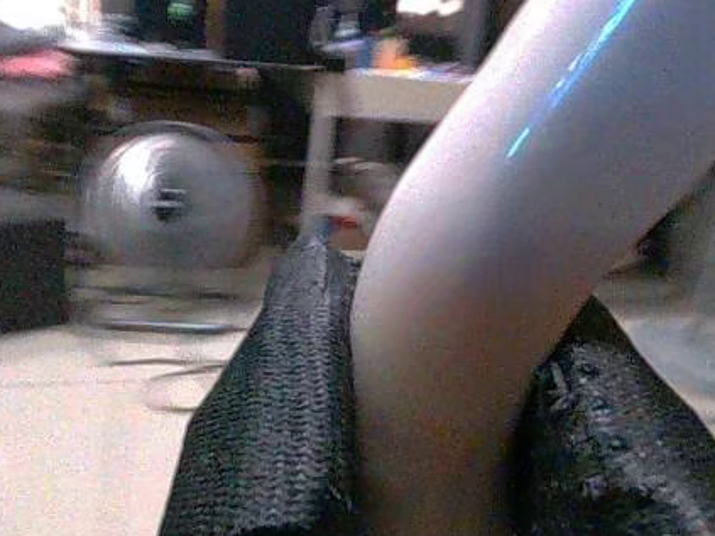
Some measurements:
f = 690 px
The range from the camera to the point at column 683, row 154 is 62 millimeters.
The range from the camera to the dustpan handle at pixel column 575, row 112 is 60 millimeters.
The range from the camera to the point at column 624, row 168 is 61 millimeters.
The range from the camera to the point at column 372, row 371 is 67 millimeters.
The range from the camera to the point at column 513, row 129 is 62 millimeters.
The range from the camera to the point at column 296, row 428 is 59 millimeters.
